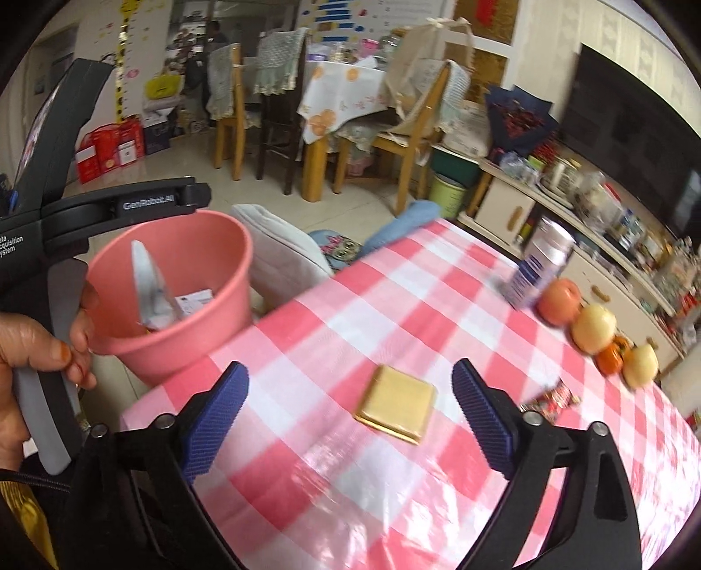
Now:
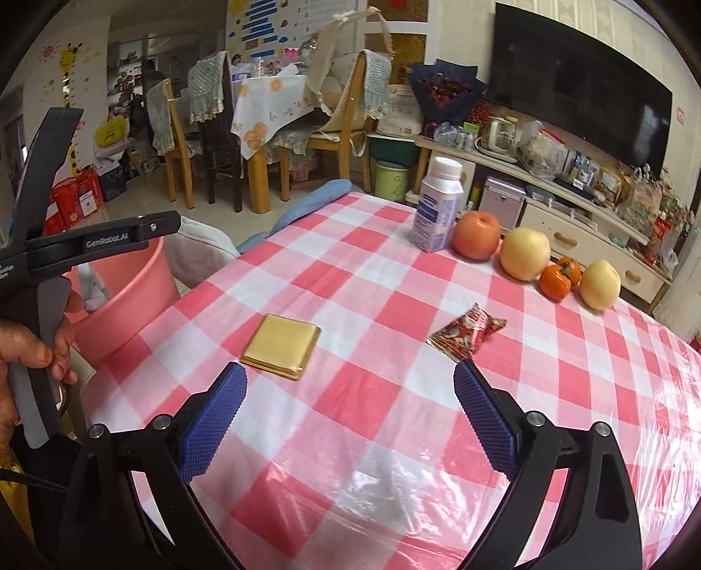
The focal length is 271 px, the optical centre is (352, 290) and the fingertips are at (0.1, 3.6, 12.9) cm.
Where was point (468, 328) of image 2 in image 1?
[554, 403]
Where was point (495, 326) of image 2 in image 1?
[572, 403]
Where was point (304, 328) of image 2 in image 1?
[423, 387]
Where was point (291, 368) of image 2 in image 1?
[413, 433]
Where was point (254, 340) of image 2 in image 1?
[373, 397]
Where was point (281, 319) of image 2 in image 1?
[399, 374]
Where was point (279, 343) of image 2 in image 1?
[401, 404]
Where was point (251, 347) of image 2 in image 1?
[369, 404]
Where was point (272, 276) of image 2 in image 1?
[378, 312]
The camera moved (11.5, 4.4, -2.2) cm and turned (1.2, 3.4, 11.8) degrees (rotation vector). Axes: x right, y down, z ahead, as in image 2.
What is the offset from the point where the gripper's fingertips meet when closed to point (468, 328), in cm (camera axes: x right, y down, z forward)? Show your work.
In image 1: (554, 403)
Lens distortion: too large to triangulate
Depth by eye ≈ 24.4 cm
Right of the camera ≈ 11.3 cm
Down from the camera ≈ 3.7 cm
From the fingertips = (right, down, depth) − fingertips = (11.3, 3.7, 24.4) − (0.1, 3.6, 12.9) = (11.2, 0.1, 11.5) cm
Would closing now pinch that exact spot? no
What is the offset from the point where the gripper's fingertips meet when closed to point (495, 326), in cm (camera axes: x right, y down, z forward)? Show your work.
In image 1: (572, 403)
Lens distortion: too large to triangulate
Depth by eye ≈ 24.7 cm
Right of the camera ≈ 14.6 cm
Down from the camera ≈ 3.7 cm
From the fingertips = (right, down, depth) − fingertips = (14.6, 3.7, 24.7) − (0.1, 3.6, 12.9) = (14.5, 0.1, 11.8) cm
Would closing now pinch that exact spot? no
